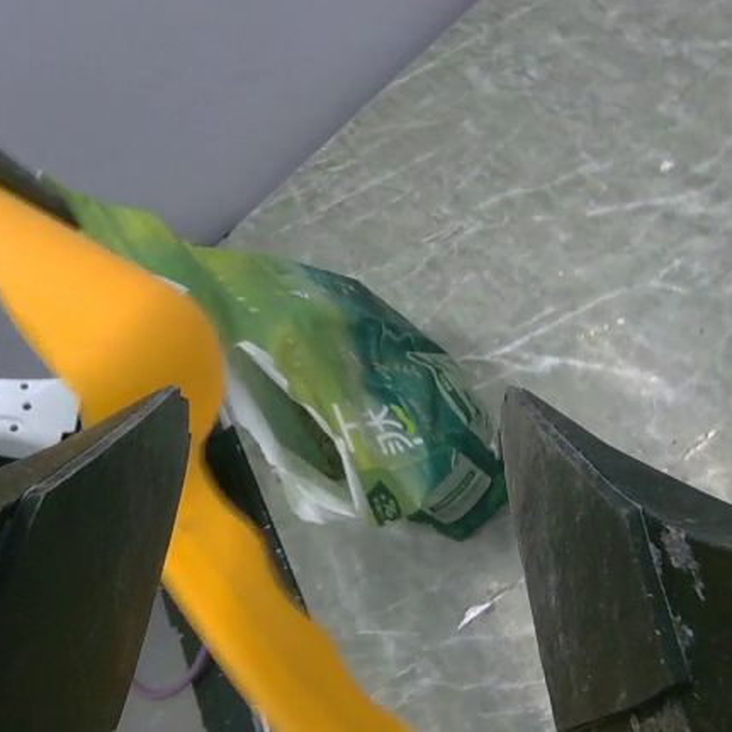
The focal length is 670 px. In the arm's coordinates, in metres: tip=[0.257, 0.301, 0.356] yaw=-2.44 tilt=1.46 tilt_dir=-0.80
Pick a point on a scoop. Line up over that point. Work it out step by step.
Scoop: at (111, 328)
Going straight down, the gripper lands at: (651, 614)
Gap right in the image ≈ -0.048 m
Gap up in the image ≈ 0.019 m
Image right, in the arm's axes = (cos(yaw), sin(yaw)) = (cos(-2.44), sin(-2.44)) = (-0.764, -0.645)
Image up, in the arm's axes = (-sin(yaw), cos(yaw)) = (0.645, -0.764)
Move = gap right · image right + gap up · image up = -0.048 · (-0.764, -0.645) + 0.019 · (0.645, -0.764) = (0.049, 0.016) m
Goal = tip + move = (0.257, 0.301) + (0.049, 0.016) = (0.306, 0.317) m
Distance to move = √(0.049² + 0.016²) = 0.052 m
Lined up before moving (within 0.02 m)? 0.052 ≥ 0.02, so no
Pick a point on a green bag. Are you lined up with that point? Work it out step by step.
Green bag: at (367, 425)
Going straight down, the gripper lands at: (651, 614)
Gap right in the image ≈ -0.104 m
Gap up in the image ≈ 0.085 m
Image right, in the arm's axes = (cos(yaw), sin(yaw)) = (cos(-2.44), sin(-2.44)) = (-0.764, -0.645)
Image up, in the arm's axes = (-sin(yaw), cos(yaw)) = (0.645, -0.764)
Move = gap right · image right + gap up · image up = -0.104 · (-0.764, -0.645) + 0.085 · (0.645, -0.764) = (0.134, 0.002) m
Goal = tip + move = (0.257, 0.301) + (0.134, 0.002) = (0.391, 0.303) m
Distance to move = √(0.134² + 0.002²) = 0.134 m
Lined up (within 0.02 m)? 0.134 ≥ 0.02, so no
